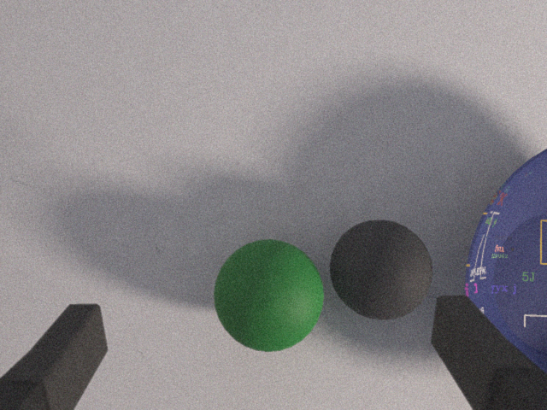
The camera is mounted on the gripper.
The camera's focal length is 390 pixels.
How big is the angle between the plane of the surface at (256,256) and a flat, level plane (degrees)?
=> Roughly 51°.
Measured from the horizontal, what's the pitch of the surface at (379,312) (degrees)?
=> Roughly 51°.
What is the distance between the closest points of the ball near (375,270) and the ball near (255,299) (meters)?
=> Roughly 0.005 m.
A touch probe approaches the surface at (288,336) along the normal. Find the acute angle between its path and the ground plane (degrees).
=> Roughly 48°.
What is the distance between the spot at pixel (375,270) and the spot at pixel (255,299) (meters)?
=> Roughly 0.044 m.
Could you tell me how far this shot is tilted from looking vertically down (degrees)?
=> Roughly 4°.
